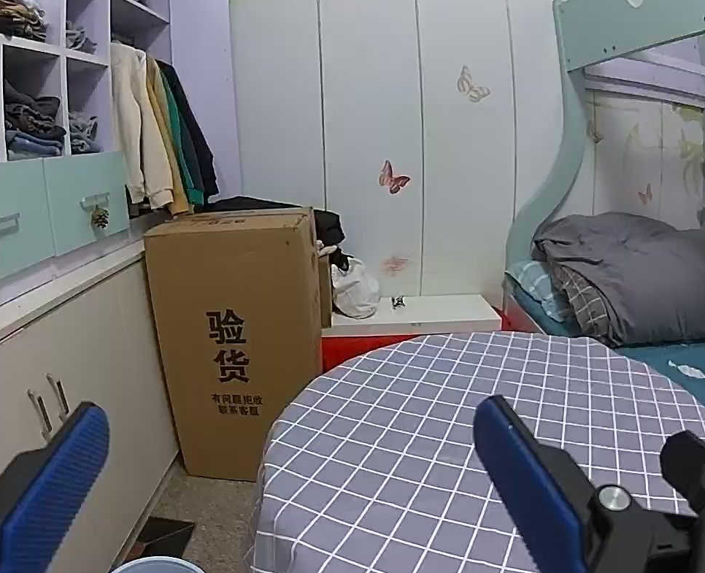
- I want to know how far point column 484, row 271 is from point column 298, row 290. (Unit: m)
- 1.020 meters
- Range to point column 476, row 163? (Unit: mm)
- 1752 millimeters
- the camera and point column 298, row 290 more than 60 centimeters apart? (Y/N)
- Y
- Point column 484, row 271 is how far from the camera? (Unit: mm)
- 1881 millimeters
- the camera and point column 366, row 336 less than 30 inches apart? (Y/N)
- N
